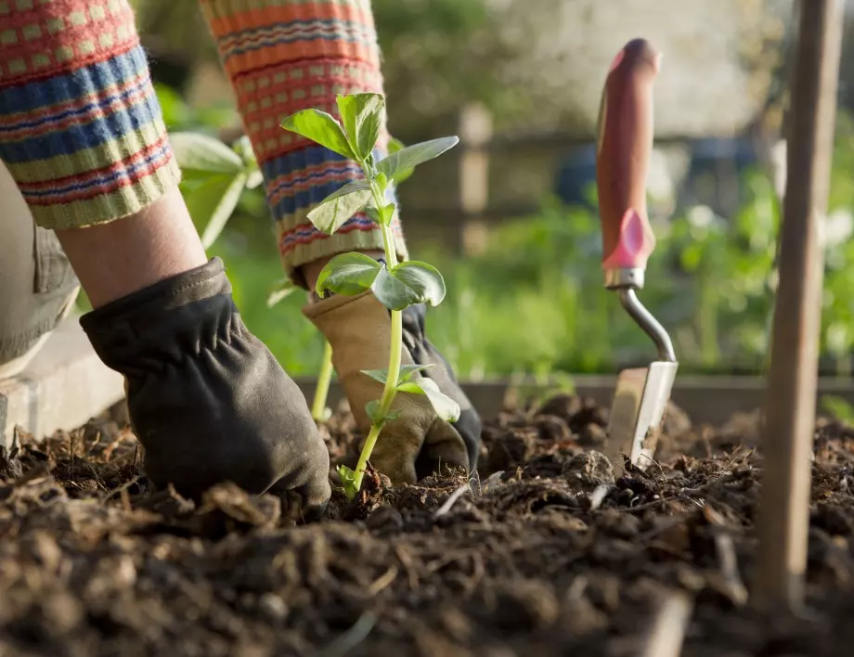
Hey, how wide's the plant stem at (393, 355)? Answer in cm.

0.6 cm.

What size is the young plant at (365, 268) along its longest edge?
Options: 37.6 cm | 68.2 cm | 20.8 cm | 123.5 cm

20.8 cm

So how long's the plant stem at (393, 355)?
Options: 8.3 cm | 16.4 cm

16.4 cm

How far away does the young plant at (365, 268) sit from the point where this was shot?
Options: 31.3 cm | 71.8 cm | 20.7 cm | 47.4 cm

71.8 cm

